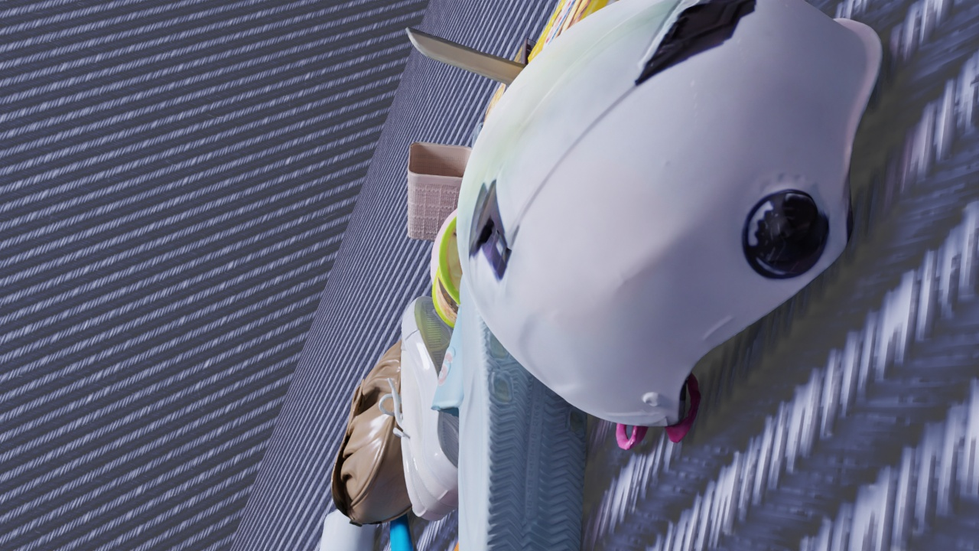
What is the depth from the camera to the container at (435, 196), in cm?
96.3
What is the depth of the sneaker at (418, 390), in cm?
67.3
